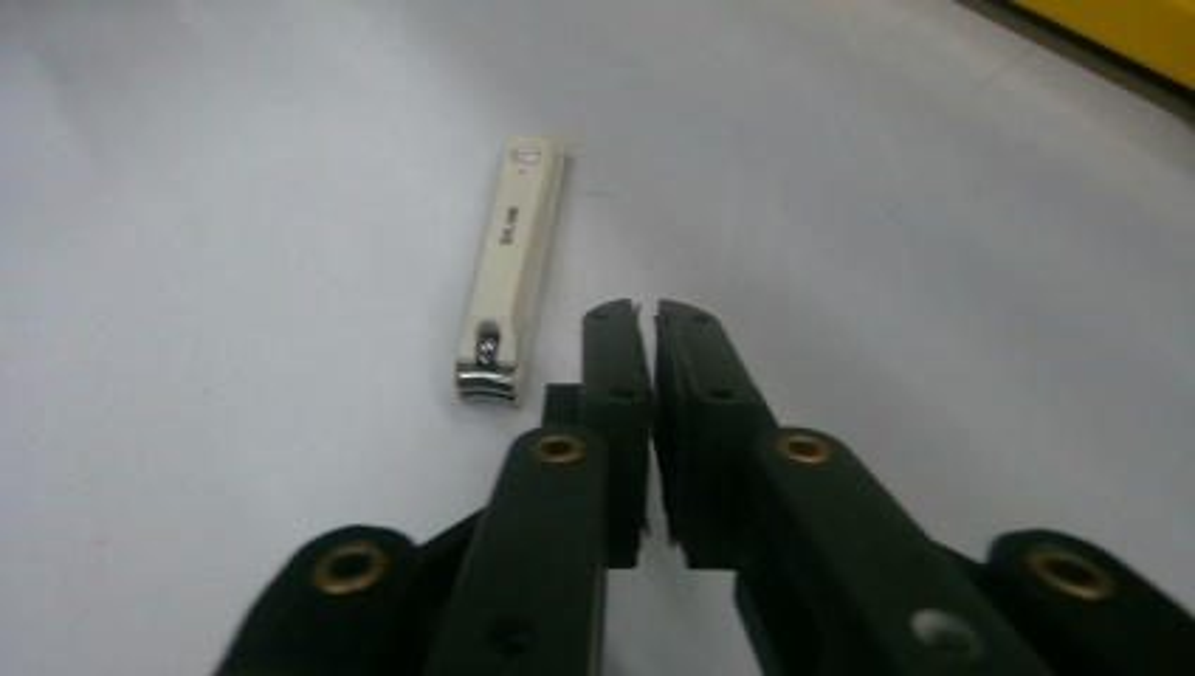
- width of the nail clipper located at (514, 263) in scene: 1.4 cm
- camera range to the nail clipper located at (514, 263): 12.9 cm
